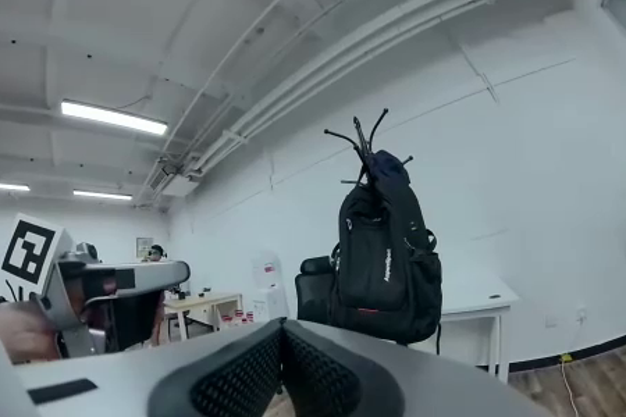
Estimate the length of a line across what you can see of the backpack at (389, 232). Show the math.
Real size ~ 30.1 cm
Edges: (339, 230), (433, 234)
Size in pixels = sqrt((433 - 339)**2 + (234 - 230)**2) = 94 px
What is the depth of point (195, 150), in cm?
325.9
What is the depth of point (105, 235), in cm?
416.7
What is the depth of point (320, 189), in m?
2.191
